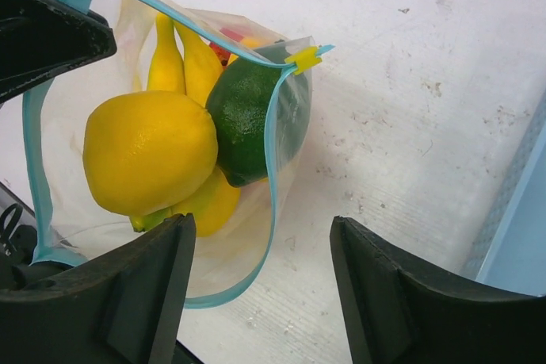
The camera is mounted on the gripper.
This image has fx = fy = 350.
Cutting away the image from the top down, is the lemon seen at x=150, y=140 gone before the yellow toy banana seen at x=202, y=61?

no

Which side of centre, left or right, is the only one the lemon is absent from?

right

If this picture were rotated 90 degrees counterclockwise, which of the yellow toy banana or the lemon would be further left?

the yellow toy banana

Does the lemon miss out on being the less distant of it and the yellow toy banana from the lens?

no

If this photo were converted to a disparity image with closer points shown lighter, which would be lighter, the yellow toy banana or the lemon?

the lemon

